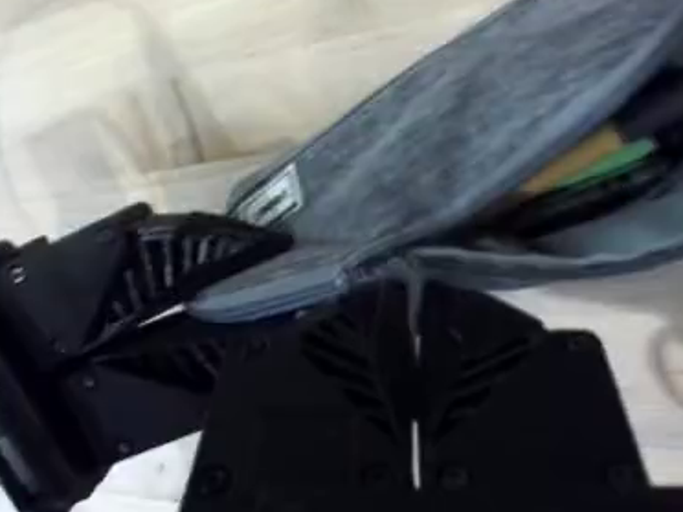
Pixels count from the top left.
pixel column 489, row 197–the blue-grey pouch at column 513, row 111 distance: 2.8 cm
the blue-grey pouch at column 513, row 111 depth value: 19.9 cm
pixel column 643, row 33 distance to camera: 19.2 cm
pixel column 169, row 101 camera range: 36.1 cm
